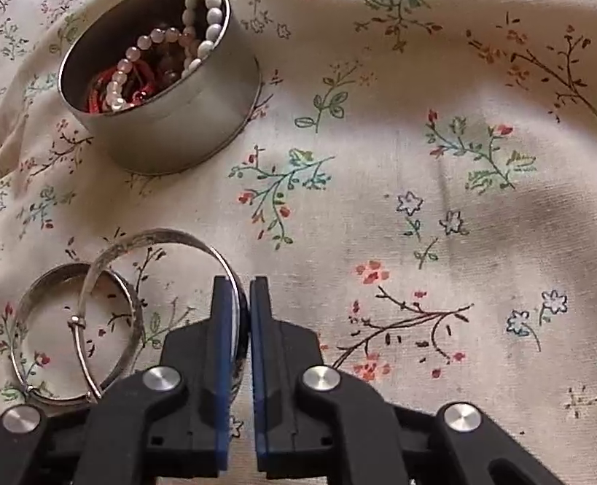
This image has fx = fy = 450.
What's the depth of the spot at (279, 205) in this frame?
181 millimetres
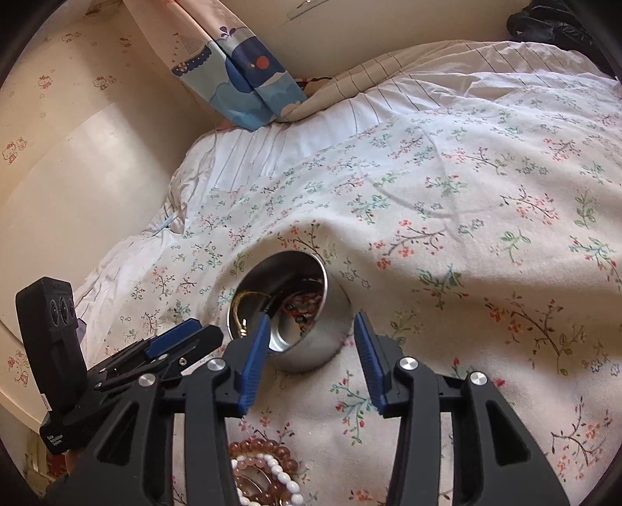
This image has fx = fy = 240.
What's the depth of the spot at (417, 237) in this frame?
170 millimetres
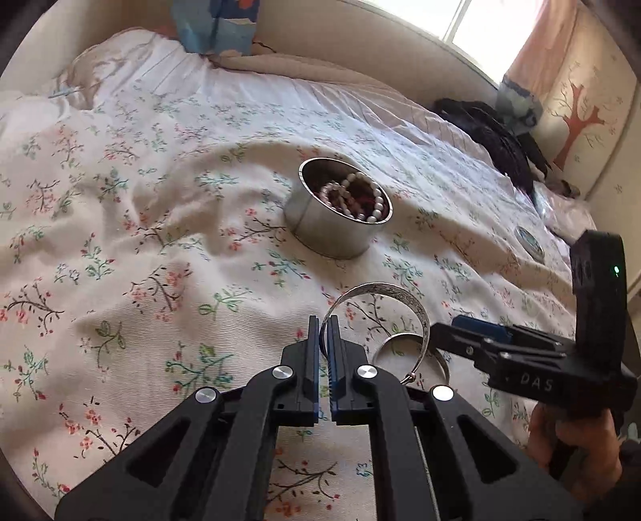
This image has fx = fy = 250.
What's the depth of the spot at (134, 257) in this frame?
170 millimetres
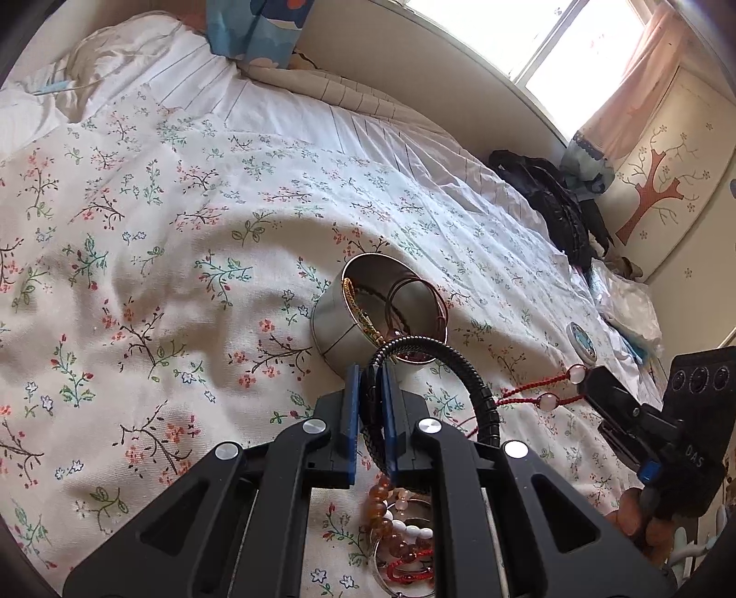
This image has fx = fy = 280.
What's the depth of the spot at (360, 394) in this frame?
109 millimetres
